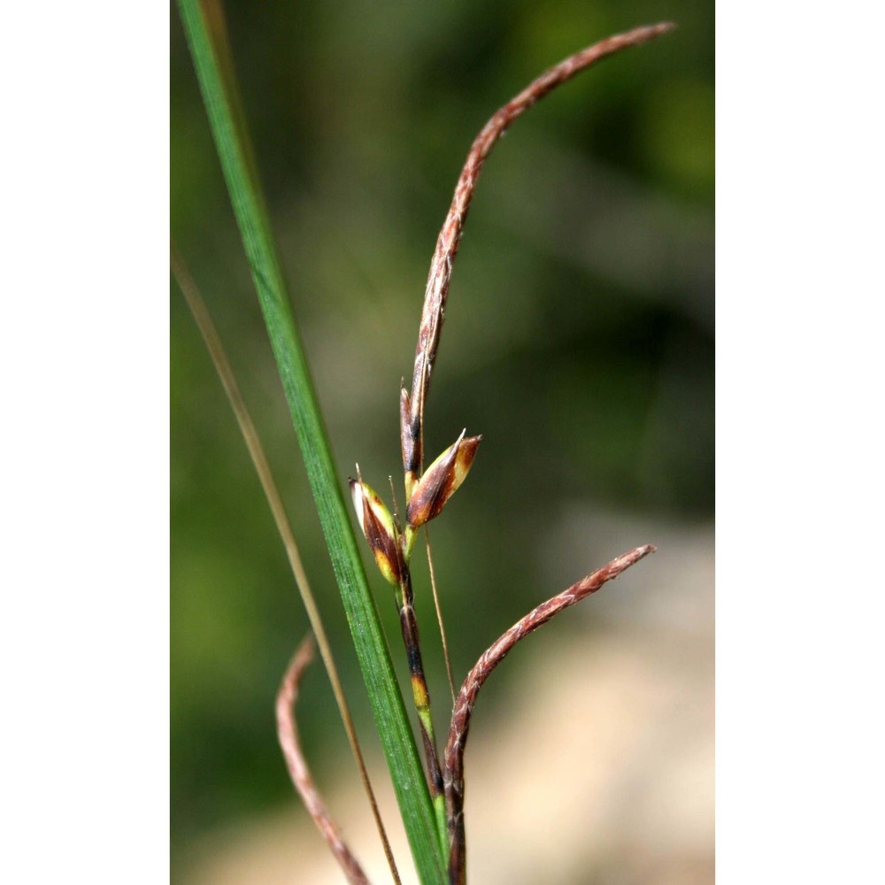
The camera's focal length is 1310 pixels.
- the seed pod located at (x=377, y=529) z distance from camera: 56 mm
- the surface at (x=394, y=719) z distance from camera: 60 mm
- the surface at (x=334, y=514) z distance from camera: 60 mm
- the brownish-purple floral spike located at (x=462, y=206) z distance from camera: 55 mm
